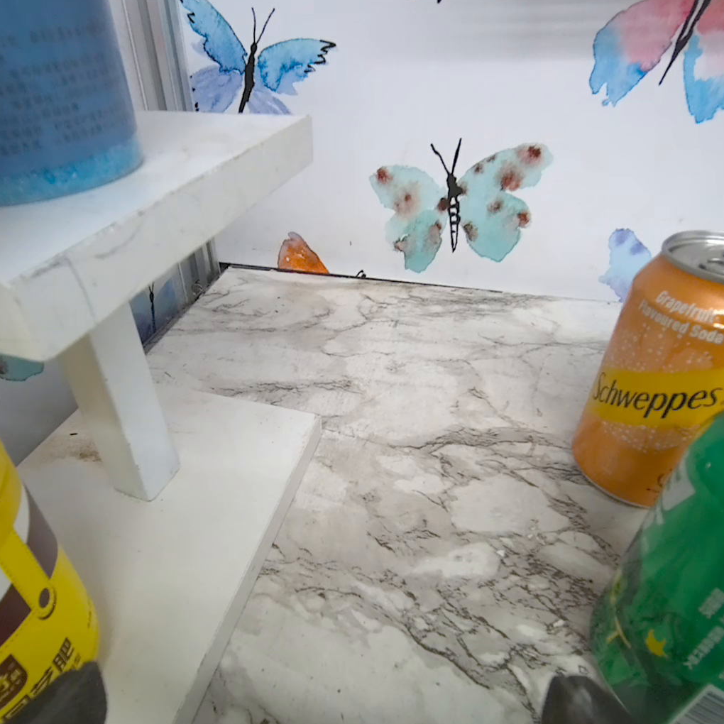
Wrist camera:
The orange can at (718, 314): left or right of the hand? right
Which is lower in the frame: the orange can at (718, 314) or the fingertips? the fingertips
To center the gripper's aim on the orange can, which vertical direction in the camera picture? up
